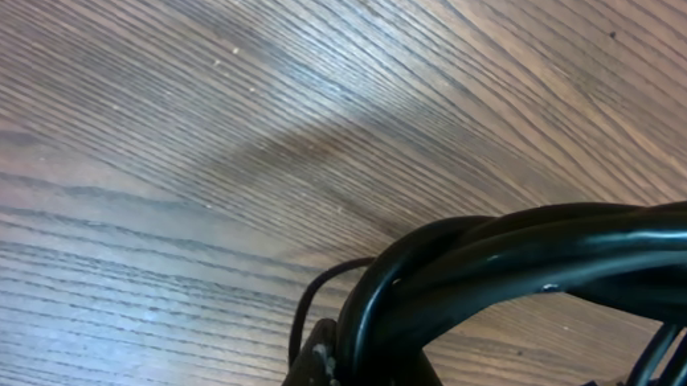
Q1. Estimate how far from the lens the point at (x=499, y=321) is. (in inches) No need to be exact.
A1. 11 in

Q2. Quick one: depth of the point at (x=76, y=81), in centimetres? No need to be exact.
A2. 20 cm

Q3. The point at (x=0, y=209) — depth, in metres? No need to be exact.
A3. 0.21 m

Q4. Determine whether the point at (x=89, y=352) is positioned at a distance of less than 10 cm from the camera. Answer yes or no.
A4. no

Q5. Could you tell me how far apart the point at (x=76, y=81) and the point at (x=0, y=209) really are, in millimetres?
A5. 71 mm

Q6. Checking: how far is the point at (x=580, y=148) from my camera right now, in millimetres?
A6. 266 mm

